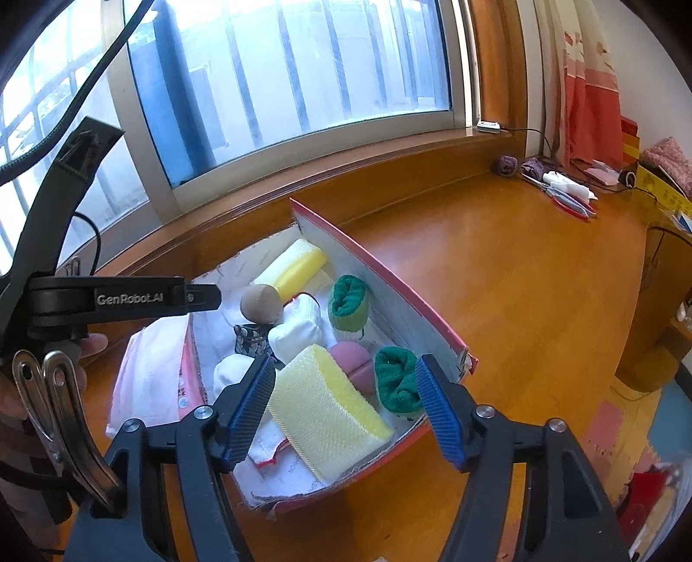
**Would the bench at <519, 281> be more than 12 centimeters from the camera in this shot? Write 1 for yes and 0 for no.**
1

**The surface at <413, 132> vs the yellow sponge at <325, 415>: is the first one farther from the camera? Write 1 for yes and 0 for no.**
1

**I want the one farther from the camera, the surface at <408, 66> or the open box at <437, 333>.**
The surface at <408, 66> is the more distant one.

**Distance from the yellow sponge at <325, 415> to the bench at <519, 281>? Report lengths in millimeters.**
roughly 269 millimeters

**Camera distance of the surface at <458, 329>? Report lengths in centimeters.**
It's about 24.6 centimeters away.

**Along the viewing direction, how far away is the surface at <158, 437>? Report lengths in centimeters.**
Somewhere near 6.0 centimeters.

